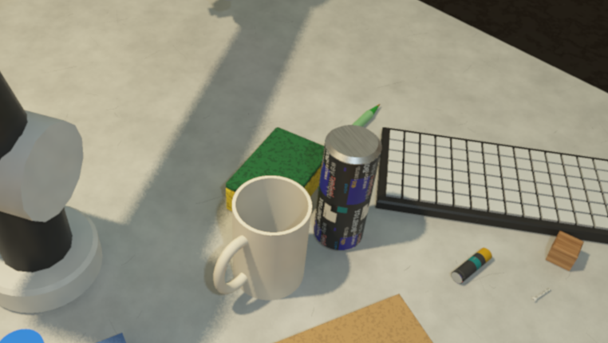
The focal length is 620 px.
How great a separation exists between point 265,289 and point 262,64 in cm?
39.2

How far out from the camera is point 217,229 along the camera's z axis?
0.66 meters

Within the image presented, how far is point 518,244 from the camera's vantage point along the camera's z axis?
67.3 centimetres

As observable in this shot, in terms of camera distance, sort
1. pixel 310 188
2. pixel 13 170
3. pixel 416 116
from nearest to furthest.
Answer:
pixel 13 170, pixel 310 188, pixel 416 116

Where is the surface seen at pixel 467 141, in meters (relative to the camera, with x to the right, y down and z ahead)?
(0.201, -0.036, 0.766)

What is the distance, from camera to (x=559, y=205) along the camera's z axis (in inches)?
27.37

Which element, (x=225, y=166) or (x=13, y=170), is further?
(x=225, y=166)

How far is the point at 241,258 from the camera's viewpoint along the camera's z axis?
0.57 m

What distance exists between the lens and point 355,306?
60.1 centimetres

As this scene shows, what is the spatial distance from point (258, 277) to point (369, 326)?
0.364 ft

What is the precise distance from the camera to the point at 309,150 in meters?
0.69

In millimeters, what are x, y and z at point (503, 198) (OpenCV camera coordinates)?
(223, 30, 697)

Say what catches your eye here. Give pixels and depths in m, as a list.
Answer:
- mug (266, 253): 0.547 m
- can (345, 186): 0.576 m
- battery (471, 265): 0.630 m
- keyboard (510, 187): 0.710 m

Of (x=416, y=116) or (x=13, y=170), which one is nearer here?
(x=13, y=170)

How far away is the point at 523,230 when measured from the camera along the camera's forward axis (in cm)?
68.4

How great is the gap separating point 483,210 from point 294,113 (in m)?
0.27

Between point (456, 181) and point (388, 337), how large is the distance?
230mm

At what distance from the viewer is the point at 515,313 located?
61.0 centimetres
